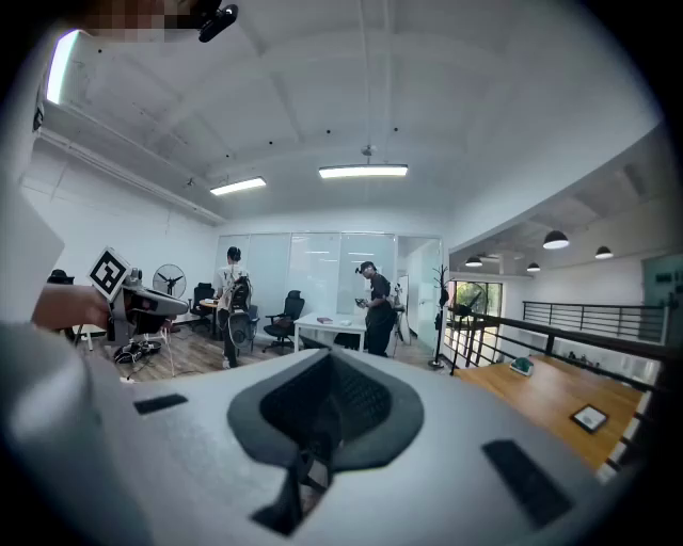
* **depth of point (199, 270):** 131 in.
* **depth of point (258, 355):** 94 in.
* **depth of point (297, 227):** 131 in.
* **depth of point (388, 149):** 90 in.
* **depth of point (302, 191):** 134 in.
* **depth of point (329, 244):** 125 in.
